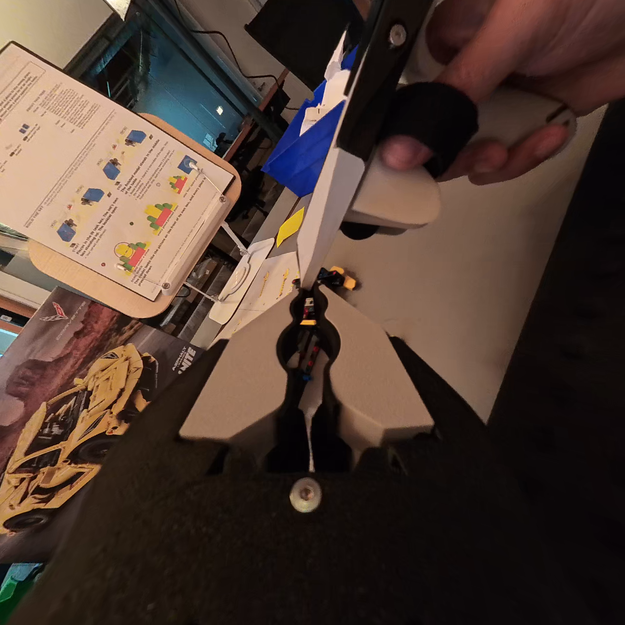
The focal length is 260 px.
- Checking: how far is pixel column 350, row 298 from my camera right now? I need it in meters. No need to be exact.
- Its depth is about 0.30m.
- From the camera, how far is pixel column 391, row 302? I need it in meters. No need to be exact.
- Somewhere near 0.25m.
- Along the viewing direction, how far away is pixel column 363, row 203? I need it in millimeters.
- That's 119mm.
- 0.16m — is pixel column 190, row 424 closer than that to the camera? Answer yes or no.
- Yes
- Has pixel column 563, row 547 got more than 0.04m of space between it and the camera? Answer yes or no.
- Yes
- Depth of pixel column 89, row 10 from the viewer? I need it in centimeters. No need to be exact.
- That's 284cm.
